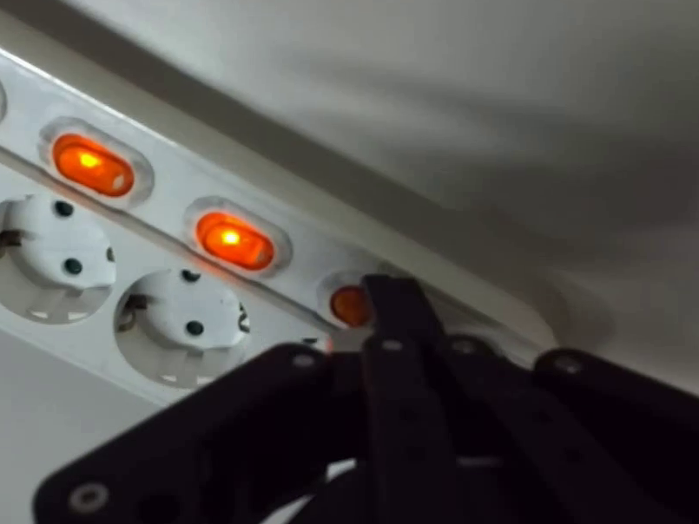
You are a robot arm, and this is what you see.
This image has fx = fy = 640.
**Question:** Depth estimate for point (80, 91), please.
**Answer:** approximately 6.1 in

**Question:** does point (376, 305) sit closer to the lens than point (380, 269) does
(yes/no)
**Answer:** yes

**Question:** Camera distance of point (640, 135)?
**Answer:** approximately 7.8 in

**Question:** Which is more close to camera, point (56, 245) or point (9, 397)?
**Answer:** point (56, 245)

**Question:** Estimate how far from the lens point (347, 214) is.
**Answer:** approximately 7.1 in

